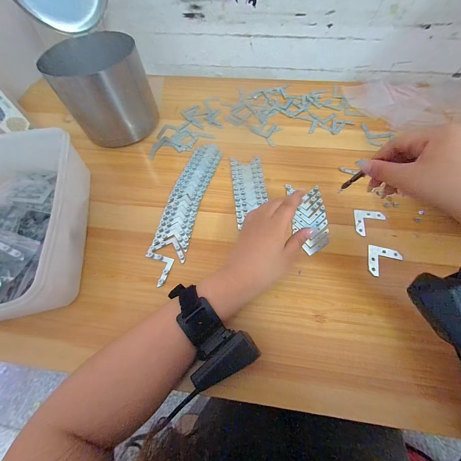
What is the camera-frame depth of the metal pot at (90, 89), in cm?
39.7
